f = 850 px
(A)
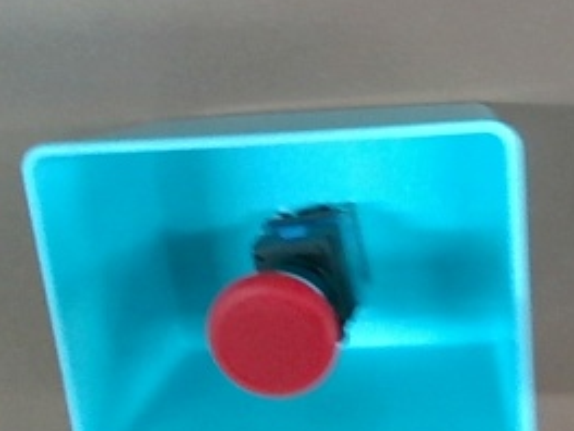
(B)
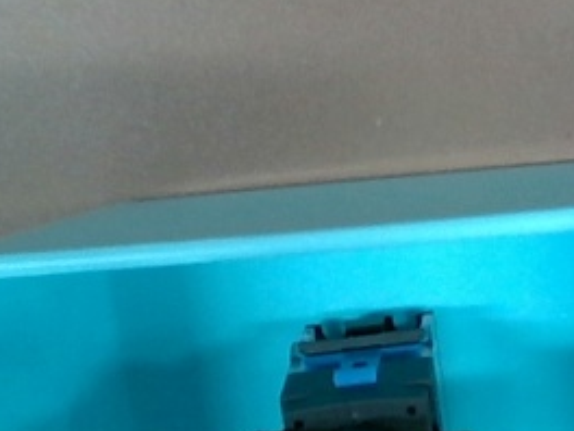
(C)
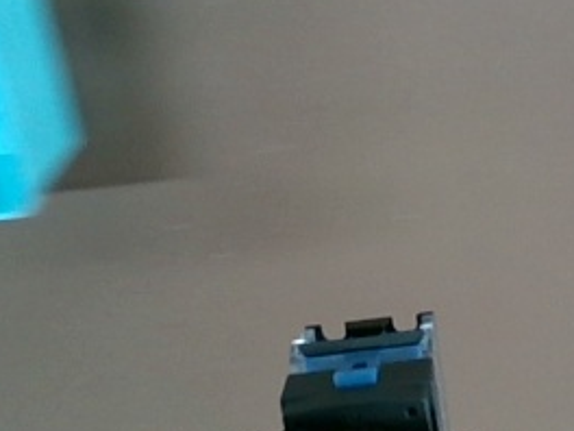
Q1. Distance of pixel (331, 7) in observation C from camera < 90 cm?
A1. yes

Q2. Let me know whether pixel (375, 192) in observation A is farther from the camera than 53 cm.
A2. no

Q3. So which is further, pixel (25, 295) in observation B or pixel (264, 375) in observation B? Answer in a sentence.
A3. It's pixel (264, 375) in observation B.

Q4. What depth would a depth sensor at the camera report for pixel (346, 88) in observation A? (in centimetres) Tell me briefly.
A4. Looks like 29.9 cm.

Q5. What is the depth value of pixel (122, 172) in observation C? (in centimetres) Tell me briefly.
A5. Close to 43.2 cm.

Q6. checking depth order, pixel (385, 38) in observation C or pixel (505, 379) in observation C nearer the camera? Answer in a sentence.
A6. Pixel (385, 38) in observation C is nearer the lens.

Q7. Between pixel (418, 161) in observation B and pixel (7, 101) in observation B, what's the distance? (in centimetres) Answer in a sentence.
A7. My estimate is 9.4 cm.

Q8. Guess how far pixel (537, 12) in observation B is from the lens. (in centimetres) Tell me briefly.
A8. Looks like 17.3 cm.

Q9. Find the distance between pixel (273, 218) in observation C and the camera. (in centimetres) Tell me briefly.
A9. 42.9 cm or so.

